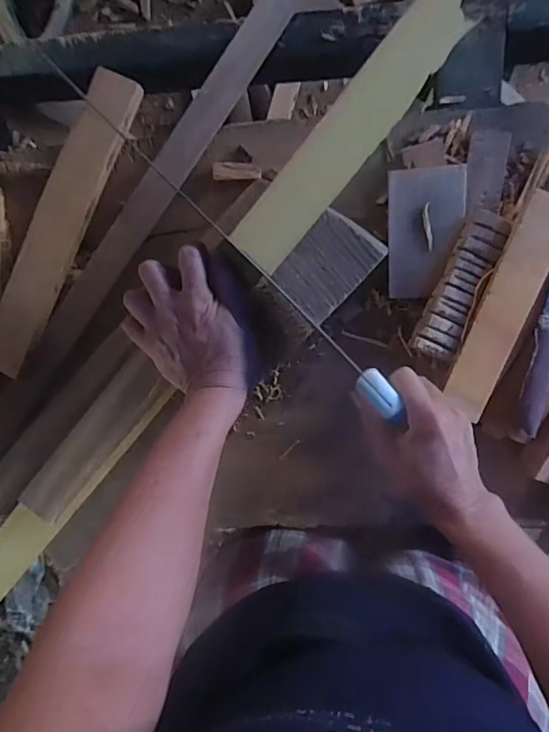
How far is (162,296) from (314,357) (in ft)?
0.590

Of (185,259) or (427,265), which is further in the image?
(427,265)

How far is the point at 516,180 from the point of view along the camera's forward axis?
0.450m

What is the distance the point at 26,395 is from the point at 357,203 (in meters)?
0.394

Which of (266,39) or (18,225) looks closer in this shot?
(266,39)

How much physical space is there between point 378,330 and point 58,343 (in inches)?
13.07

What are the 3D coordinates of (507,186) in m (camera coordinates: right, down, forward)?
(0.214, -0.163, 0.450)

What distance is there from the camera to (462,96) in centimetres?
46.7

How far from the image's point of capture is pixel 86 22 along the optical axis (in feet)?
3.825

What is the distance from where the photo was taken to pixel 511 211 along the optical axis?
1.485ft

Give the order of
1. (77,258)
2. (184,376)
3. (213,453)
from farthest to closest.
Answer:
1. (77,258)
2. (184,376)
3. (213,453)

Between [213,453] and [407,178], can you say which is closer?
[213,453]

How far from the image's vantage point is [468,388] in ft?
1.448

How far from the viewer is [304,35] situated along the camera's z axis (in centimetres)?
48.1

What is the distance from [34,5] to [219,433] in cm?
123.5

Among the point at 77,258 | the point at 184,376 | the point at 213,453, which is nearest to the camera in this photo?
the point at 213,453

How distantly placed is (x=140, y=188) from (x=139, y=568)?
0.367 meters

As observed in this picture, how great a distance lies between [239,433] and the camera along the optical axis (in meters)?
0.542

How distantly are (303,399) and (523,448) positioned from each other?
0.221 m

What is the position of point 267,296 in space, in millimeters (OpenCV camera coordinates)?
(-6, -61, 441)

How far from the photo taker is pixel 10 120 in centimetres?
62.7

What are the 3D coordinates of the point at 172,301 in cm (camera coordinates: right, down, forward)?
(-8.0, -5.1, 39.6)

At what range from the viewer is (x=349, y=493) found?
0.529 metres
